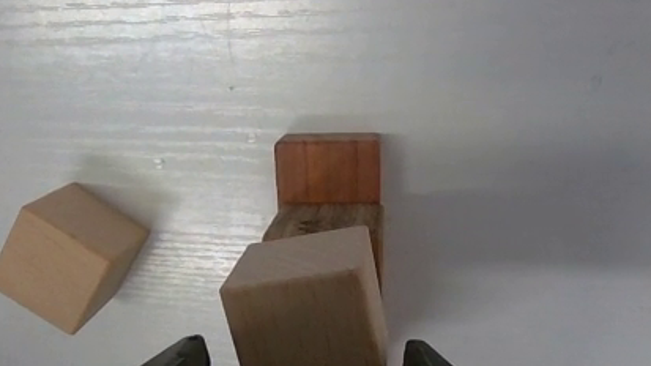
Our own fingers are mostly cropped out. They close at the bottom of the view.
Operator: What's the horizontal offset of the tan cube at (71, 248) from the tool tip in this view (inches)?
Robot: left by 2.7 inches
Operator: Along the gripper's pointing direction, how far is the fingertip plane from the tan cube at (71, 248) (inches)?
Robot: 1.5 inches
